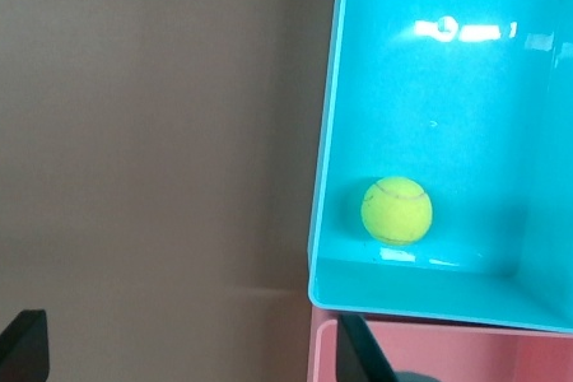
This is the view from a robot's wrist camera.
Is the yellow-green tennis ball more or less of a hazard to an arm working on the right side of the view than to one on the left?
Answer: More
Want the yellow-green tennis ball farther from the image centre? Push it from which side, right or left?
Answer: Left
